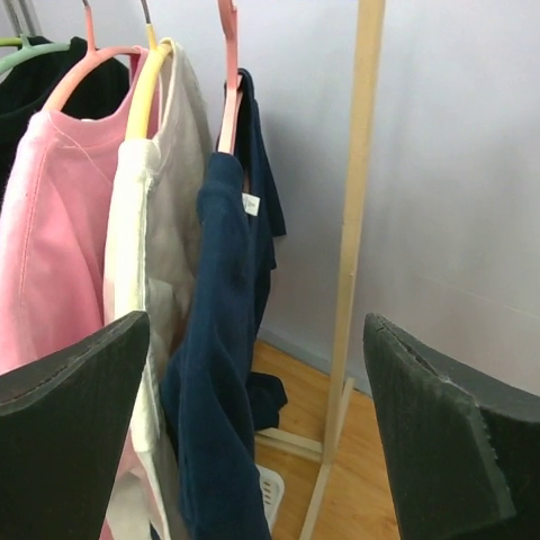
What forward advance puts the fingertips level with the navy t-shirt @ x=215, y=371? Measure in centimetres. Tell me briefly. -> Looks like 0.6 centimetres.
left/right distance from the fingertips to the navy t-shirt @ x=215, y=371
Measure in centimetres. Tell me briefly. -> Maybe 1.9 centimetres to the left.
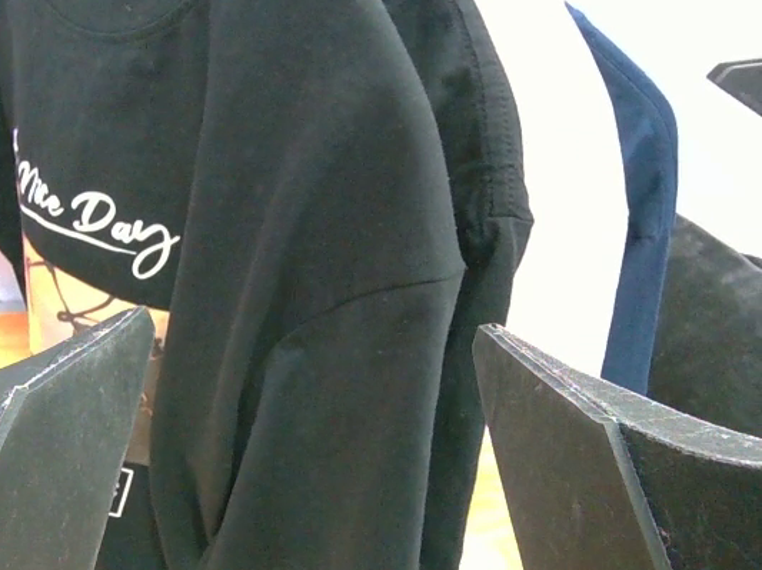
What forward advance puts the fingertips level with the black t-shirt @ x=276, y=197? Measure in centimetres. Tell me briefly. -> Looks like 6.6 centimetres.
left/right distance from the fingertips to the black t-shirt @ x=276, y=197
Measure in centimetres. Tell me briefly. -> Maybe 1.4 centimetres to the left.
